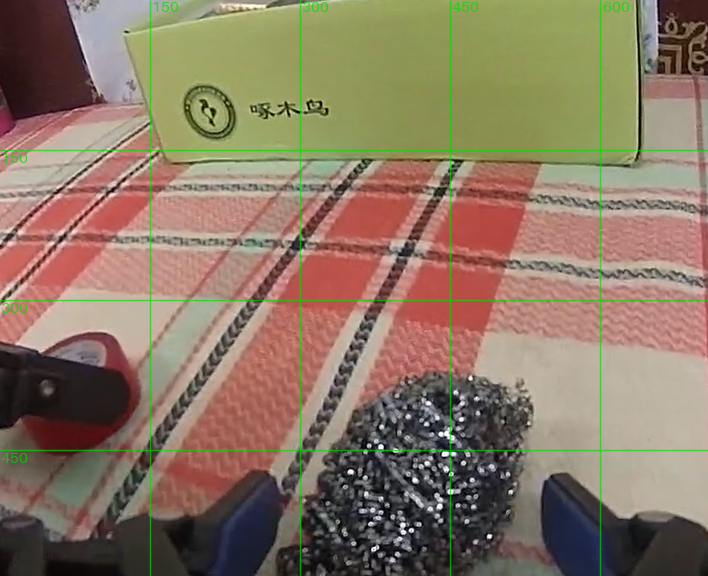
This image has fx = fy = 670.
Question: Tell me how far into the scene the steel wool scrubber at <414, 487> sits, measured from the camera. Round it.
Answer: Close to 5 in.

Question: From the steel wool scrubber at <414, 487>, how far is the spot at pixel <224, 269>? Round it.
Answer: 7 in

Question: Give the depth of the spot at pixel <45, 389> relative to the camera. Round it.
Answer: Estimated at 6 in.

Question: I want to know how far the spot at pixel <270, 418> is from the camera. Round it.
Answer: Its depth is about 9 in.

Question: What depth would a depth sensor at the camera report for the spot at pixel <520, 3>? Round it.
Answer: The depth is 11 in.

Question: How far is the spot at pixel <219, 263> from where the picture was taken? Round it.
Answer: 12 in.

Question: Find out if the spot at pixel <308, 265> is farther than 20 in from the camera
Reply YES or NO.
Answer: NO.

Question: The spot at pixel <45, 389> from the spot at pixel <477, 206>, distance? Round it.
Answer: It comes to 8 in.

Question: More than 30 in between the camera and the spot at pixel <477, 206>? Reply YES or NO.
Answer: NO.

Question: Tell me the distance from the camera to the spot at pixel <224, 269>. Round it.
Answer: 12 in from the camera.

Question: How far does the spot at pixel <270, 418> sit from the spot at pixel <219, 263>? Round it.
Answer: That's roughly 4 in.

